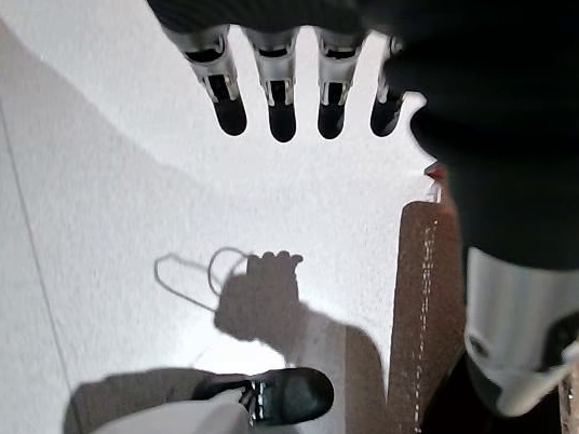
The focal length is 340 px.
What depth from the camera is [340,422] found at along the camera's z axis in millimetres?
459

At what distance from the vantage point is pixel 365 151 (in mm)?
597

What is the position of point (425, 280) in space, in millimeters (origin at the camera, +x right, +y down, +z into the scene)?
(214, 100, 532)

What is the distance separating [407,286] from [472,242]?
0.49 metres

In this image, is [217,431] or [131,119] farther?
[131,119]

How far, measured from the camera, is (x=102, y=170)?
0.52 metres

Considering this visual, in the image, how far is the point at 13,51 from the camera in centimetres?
56.8

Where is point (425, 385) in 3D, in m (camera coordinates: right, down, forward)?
(0.195, 0.244, 0.483)

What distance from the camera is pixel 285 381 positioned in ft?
1.49

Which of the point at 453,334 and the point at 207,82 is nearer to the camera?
the point at 207,82

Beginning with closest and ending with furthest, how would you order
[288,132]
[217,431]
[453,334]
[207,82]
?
[207,82] → [288,132] → [217,431] → [453,334]

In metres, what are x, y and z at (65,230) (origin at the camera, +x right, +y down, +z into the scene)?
(-0.320, 0.020, 0.486)

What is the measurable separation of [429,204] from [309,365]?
0.33m

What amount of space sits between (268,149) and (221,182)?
9.9cm

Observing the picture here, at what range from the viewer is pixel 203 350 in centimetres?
46.5

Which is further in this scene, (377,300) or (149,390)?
(377,300)

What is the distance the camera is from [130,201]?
51.1 centimetres

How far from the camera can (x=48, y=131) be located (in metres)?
0.53

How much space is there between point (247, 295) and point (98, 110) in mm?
383

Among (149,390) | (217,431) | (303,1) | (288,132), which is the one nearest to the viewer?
(303,1)

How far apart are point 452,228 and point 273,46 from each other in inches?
20.46

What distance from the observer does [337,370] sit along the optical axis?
0.48 m

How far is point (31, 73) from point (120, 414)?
0.54m
